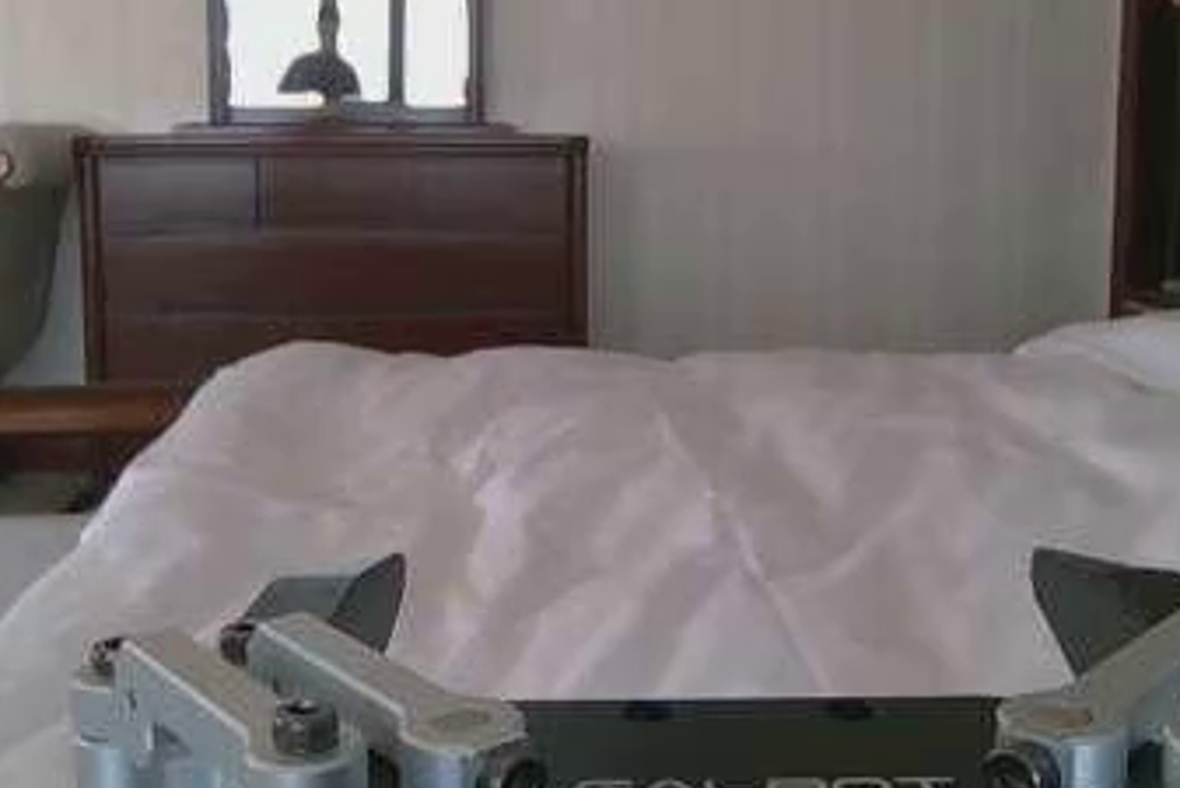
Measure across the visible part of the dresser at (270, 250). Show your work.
True span: about 113.4 cm
Edges: (85, 261), (581, 233)
Span in the image = sqrt((581 - 85)^2 + (261 - 233)^2) = 497 px
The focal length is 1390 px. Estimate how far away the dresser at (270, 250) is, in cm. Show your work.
Distance from the camera = focal length * true span / span in the image = 1390 * 113.4 / 497 = 317.2 cm
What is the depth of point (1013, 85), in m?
3.925
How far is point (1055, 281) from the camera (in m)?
3.998
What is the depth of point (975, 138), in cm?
392.3
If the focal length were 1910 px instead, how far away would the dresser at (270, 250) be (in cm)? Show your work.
Distance from the camera = focal length * true span / span in the image = 1910 * 113.4 / 497 = 435.8 cm
